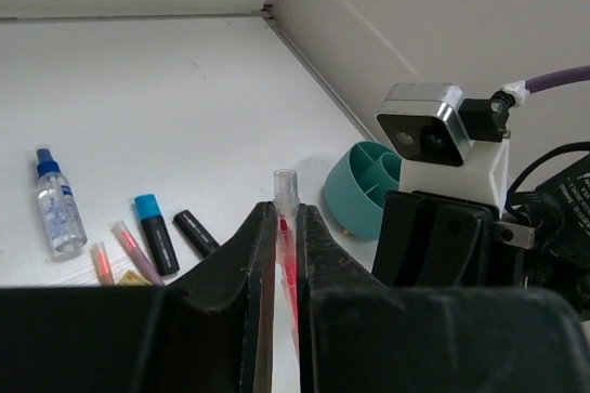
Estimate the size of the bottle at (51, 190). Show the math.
True size ~ 13.0 cm
Edge pixels: (38, 148), (73, 255)
Apparent size = sqrt((73 - 38)**2 + (255 - 148)**2) = 113 px
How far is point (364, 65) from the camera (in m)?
0.898
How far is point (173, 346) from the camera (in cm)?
4.1
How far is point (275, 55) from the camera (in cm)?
88.6
